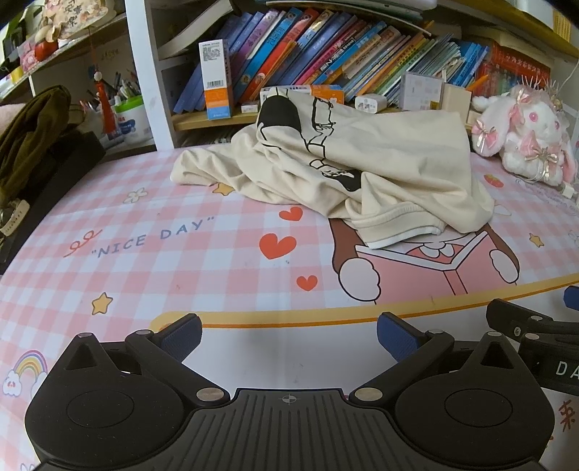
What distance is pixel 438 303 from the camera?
187mm

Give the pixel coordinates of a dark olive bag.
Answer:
[32, 137]

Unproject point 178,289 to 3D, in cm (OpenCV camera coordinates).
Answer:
(-9.1, 3.2, 20.6)

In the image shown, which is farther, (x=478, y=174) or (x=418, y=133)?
(x=478, y=174)

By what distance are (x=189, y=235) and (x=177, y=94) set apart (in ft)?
1.22

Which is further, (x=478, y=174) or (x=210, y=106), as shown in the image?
(x=210, y=106)

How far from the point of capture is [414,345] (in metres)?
0.10

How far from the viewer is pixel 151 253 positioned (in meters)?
0.24

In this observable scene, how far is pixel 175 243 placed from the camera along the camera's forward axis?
0.811ft

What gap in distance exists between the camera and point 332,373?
15.3 centimetres

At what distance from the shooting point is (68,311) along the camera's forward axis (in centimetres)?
18.8

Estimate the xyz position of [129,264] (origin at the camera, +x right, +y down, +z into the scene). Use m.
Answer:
(-0.156, 0.014, 0.228)

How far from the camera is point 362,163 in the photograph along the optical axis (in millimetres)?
242

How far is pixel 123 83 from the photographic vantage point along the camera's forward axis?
47.3cm

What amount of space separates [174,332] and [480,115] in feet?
1.81

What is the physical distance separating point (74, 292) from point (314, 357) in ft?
0.78

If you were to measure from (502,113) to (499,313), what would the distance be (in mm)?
411

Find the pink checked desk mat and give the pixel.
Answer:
(152, 261)

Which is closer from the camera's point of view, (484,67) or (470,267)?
(470,267)
